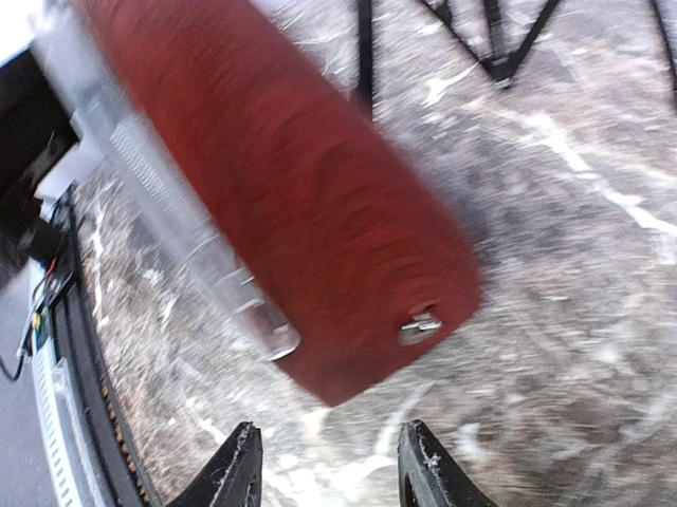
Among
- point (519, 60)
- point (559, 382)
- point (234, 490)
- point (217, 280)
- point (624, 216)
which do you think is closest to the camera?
point (234, 490)

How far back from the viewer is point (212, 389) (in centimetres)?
21.3

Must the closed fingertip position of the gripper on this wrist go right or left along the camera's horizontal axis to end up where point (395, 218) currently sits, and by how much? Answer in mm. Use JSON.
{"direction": "right", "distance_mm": 20}

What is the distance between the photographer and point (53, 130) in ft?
0.472

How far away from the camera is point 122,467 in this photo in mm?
207

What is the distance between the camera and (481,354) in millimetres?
162

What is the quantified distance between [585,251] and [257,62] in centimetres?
18.4

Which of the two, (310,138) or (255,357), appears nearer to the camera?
(310,138)

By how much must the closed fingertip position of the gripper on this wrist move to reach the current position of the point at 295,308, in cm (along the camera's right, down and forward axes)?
(-1.1, -3.4, 2.4)

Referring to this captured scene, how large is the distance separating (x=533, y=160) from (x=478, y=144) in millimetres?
40

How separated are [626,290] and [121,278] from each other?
1.305ft

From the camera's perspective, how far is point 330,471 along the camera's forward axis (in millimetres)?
160

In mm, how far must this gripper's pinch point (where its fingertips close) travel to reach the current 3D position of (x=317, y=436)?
90

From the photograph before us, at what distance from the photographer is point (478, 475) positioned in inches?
5.24

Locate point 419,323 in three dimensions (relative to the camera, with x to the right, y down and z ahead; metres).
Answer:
(0.037, 0.029, 0.145)

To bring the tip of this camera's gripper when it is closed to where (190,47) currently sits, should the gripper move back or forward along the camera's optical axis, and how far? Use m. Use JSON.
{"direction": "back", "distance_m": 0.030}

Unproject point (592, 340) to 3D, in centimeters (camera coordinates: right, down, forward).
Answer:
(12.8, 4.2, 14.0)

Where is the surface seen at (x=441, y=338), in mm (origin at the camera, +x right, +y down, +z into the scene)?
(55, 41, 168)

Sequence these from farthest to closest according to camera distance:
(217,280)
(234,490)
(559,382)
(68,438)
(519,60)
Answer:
1. (68,438)
2. (519,60)
3. (559,382)
4. (217,280)
5. (234,490)

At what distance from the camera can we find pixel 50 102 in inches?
5.41

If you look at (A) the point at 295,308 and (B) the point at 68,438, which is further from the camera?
(B) the point at 68,438

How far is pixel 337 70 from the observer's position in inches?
13.71

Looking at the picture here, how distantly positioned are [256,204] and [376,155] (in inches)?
1.33

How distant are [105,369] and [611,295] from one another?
0.367m

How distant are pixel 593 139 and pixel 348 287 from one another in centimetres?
20.5

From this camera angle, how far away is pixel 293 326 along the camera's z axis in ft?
0.403

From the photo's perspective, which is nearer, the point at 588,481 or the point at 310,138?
the point at 310,138
